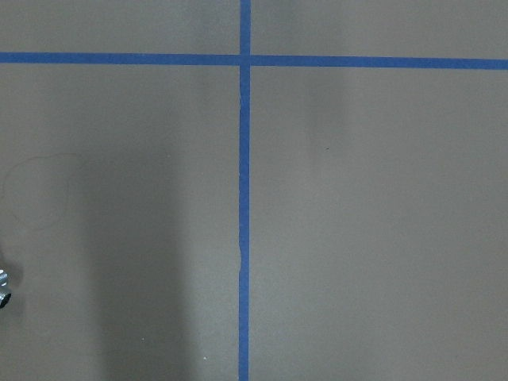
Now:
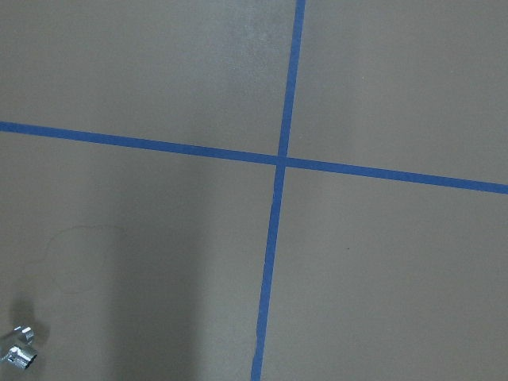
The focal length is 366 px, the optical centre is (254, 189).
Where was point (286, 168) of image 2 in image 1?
[252, 68]
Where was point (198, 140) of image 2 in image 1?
[150, 48]
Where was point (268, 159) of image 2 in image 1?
[230, 59]
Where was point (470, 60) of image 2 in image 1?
out of view
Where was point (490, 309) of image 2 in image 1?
[484, 196]
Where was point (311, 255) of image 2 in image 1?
[288, 160]
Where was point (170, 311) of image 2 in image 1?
[146, 235]
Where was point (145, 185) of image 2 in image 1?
[98, 104]
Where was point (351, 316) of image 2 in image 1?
[337, 219]
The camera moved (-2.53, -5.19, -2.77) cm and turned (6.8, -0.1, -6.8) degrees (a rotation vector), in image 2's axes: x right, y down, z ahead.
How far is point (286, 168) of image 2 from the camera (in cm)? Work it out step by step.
Same point in image 1: (252, 68)
Lens distortion: small
Corrected for the turn = (252, 68) rotated by (-6.8, 0.1, 6.8) degrees = (264, 115)
Parallax in y = 115 - 168 = -53 px
Pixels from centre = 115 - 189 = -74 px
Depth = (focal length * move down - pixels from centre * move ahead) / parallax = (366 * (-5.19) - (-74) * (-2.77)) / (-53) = (-1899.54 - 204.98) / (-53) = -2104.52 / (-53) = 39.7 cm
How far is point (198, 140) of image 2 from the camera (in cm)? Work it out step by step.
Same point in image 1: (150, 48)
Lens distortion: small
Corrected for the turn = (150, 48) rotated by (-6.8, 0.1, 6.8) degrees = (169, 85)
Parallax in y = 85 - 140 = -55 px
Pixels from centre = 85 - 189 = -104 px
Depth = (focal length * move down - pixels from centre * move ahead) / parallax = (366 * (-5.19) - (-104) * (-2.77)) / (-55) = (-1899.54 - 288.08) / (-55) = -2187.62 / (-55) = 39.8 cm
